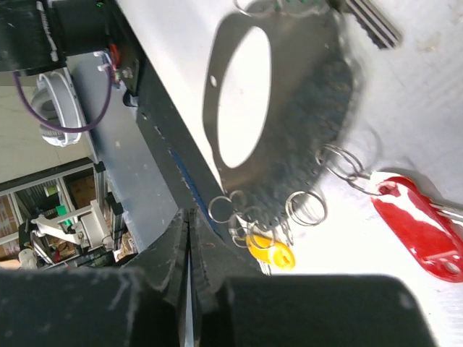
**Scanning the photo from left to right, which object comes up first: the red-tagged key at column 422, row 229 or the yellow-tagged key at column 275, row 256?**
the yellow-tagged key

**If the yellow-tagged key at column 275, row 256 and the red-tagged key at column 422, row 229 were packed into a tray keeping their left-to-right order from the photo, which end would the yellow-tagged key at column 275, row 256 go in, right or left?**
left

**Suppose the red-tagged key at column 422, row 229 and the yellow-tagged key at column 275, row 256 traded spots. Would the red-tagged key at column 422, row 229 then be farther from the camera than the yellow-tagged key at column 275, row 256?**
yes

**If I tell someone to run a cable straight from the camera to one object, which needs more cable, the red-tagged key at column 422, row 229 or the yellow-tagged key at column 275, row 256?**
the yellow-tagged key

